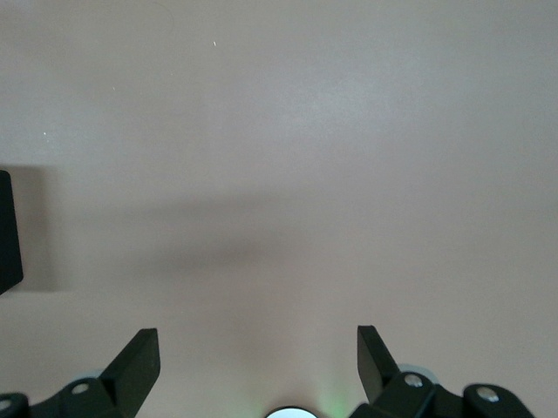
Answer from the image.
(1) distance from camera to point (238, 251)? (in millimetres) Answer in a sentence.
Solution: Point (238, 251) appears at a camera distance of 659 mm.
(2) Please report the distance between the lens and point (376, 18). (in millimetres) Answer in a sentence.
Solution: The image puts point (376, 18) at a depth of 569 mm.
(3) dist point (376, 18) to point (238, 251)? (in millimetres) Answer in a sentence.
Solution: As the crow flies, point (376, 18) to point (238, 251) is 483 mm.
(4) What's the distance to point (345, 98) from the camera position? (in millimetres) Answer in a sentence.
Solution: The z-distance from the camera to point (345, 98) is 597 mm.
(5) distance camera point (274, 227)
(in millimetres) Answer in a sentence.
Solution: Measured from the camera, point (274, 227) is 648 mm away.
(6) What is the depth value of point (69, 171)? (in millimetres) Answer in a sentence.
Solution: From where the picture was taken, point (69, 171) is about 636 mm away.
